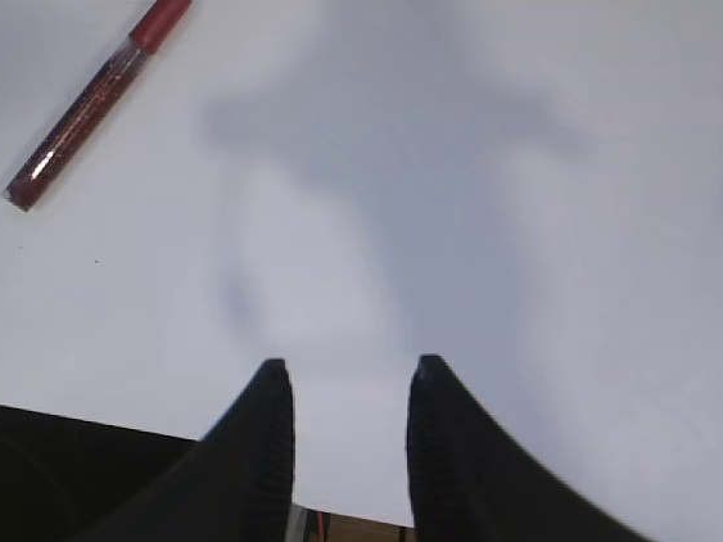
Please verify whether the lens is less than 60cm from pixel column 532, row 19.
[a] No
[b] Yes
[b]
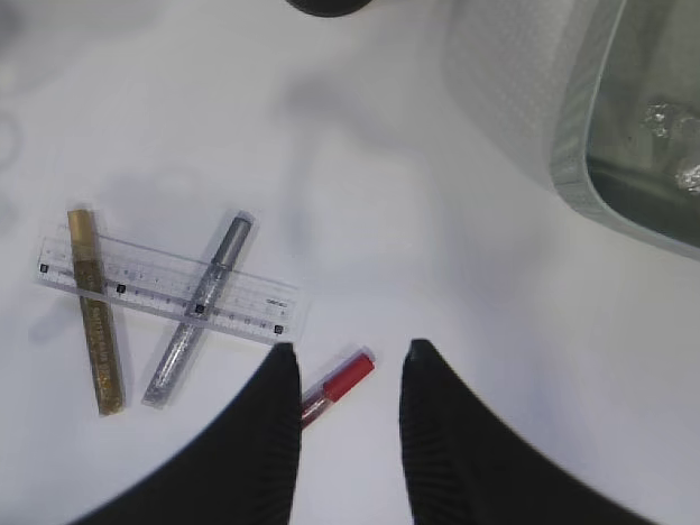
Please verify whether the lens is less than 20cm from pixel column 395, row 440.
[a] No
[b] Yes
[a]
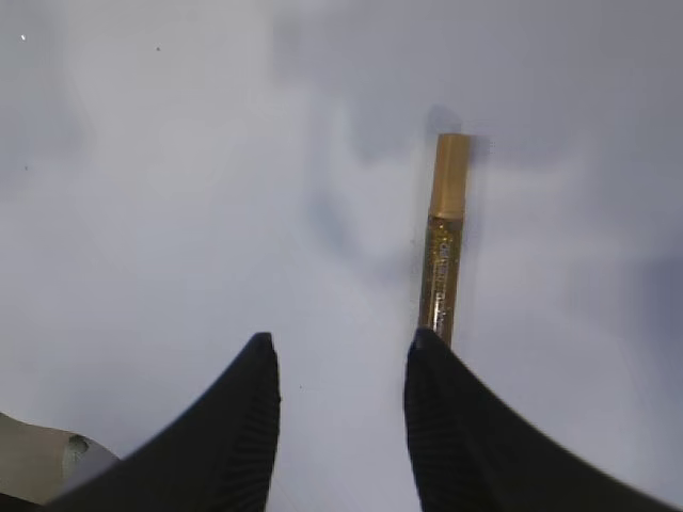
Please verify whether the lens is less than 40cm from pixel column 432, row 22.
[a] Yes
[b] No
[a]
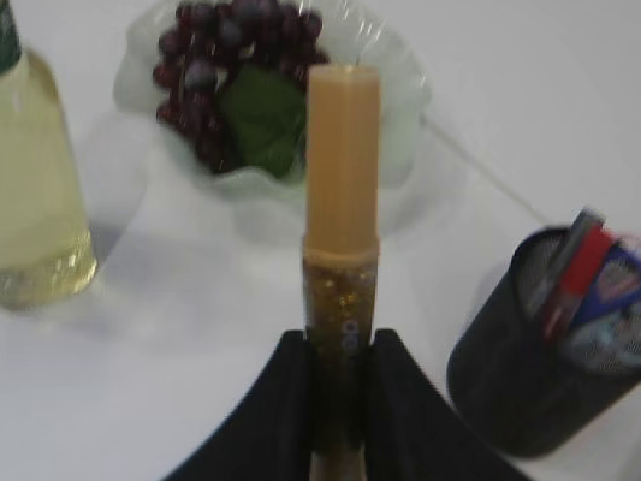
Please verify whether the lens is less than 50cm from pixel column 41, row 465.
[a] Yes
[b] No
[a]
